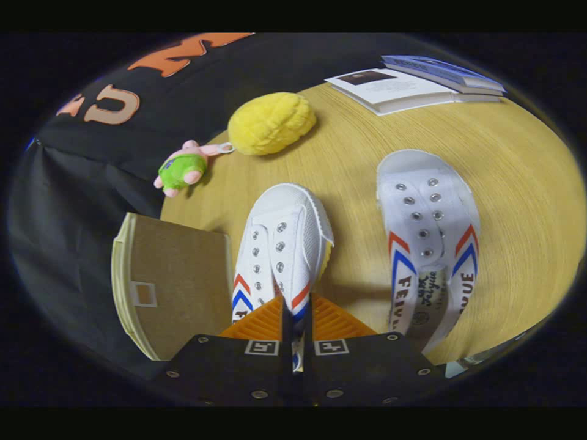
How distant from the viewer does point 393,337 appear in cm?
6.4

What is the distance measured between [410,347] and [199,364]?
3.54 inches

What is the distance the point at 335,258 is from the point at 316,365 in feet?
0.41

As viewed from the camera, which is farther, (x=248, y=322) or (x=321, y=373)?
(x=248, y=322)

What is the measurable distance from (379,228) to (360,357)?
0.13 meters

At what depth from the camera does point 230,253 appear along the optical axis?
0.857ft

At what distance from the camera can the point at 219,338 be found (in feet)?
0.22

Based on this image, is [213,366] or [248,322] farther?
[248,322]

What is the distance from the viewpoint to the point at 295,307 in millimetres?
111

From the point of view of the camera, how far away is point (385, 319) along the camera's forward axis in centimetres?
12.6

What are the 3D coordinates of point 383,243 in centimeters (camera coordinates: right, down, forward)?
(8.4, 2.1, 15.3)

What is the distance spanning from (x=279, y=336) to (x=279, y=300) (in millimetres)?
38

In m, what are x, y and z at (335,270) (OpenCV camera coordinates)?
(0.041, 0.048, 0.168)

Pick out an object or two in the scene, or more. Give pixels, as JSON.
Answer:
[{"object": "storage box", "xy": [173, 275]}, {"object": "worktop", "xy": [519, 183]}]

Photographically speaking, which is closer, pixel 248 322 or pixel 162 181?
pixel 248 322

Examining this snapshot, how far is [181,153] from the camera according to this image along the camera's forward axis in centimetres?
36.4

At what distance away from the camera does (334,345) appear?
0.212 ft

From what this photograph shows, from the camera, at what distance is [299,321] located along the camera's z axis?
110mm
